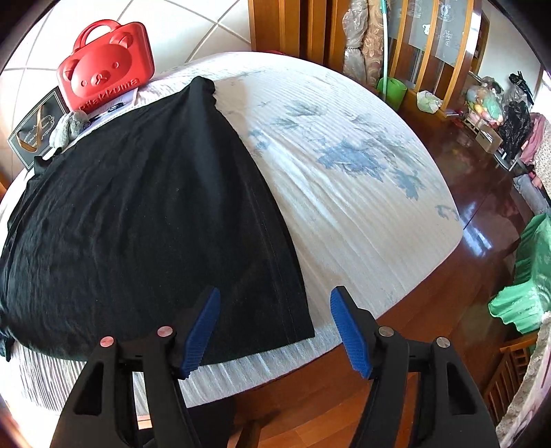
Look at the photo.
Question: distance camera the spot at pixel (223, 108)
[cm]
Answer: Depth: 27.7 cm.

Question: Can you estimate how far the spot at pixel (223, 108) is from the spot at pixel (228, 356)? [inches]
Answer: I get 12.5 in.

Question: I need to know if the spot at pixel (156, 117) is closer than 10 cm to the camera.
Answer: no

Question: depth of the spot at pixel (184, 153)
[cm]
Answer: Estimated at 22.1 cm.

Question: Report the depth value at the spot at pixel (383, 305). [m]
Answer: About 0.134 m.

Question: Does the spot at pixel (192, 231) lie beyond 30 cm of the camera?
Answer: no

